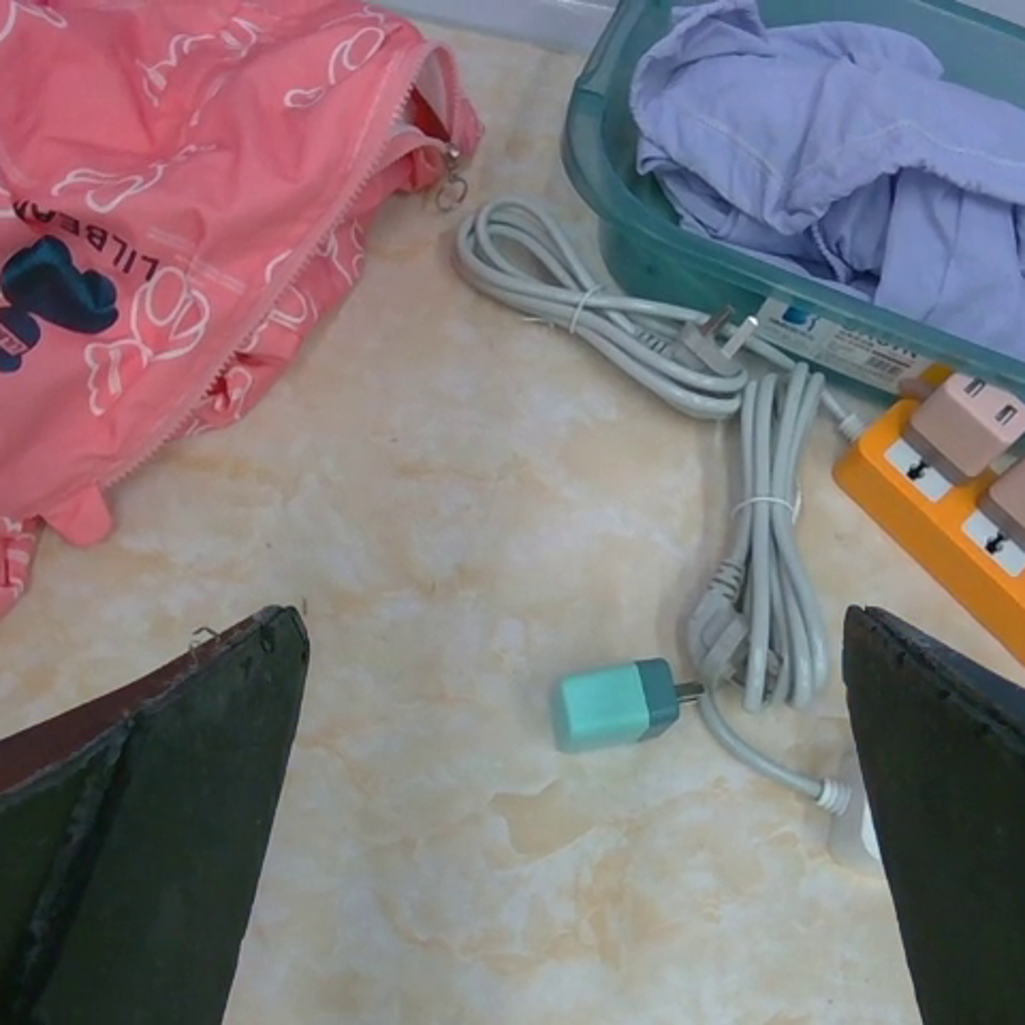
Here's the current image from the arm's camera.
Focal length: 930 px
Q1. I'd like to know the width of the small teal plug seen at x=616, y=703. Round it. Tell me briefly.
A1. Measured across, the small teal plug seen at x=616, y=703 comes to 3 centimeters.

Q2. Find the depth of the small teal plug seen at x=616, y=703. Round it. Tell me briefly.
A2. The small teal plug seen at x=616, y=703 lies at roughly 36 centimeters from the camera.

